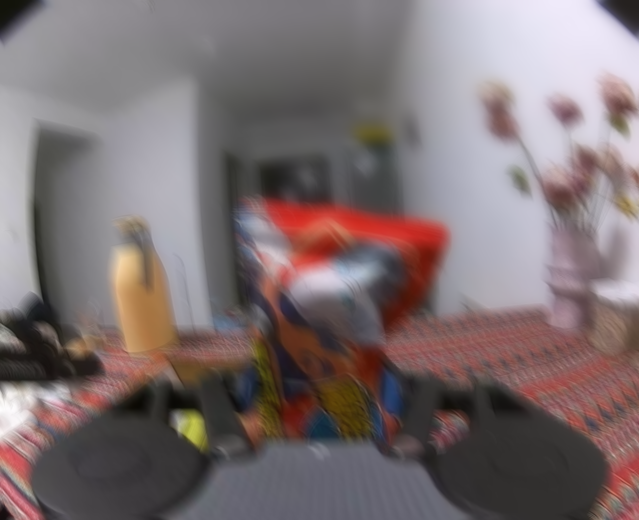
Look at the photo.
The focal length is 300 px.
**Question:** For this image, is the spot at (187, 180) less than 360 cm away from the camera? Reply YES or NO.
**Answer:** YES.

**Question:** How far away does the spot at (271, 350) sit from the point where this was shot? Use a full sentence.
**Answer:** From the look of it, the spot at (271, 350) is 11.0 cm from the camera.

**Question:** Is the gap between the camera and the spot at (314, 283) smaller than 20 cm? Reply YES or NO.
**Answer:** YES.

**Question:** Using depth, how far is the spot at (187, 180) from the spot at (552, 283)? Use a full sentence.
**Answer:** The straight-line distance between the spot at (187, 180) and the spot at (552, 283) is 289.6 cm.

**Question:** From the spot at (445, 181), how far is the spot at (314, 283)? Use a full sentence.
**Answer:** Taking depth into account, the spot at (445, 181) and the spot at (314, 283) are 176.9 cm apart.

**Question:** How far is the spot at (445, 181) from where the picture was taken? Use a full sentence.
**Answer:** Looking through the camera, the spot at (445, 181) is about 157.6 cm away.

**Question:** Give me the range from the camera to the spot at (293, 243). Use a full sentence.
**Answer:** The distance from the camera to the spot at (293, 243) is 11.0 cm.

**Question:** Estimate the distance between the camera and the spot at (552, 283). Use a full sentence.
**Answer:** The estimated depth of the spot at (552, 283) from the camera is 51.1 cm.

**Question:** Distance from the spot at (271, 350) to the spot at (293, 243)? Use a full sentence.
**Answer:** Going straight from the spot at (293, 243) to the spot at (271, 350) covers 4.1 cm.

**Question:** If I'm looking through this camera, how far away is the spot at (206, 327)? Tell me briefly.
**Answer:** The spot at (206, 327) sits 283.4 cm from the camera.

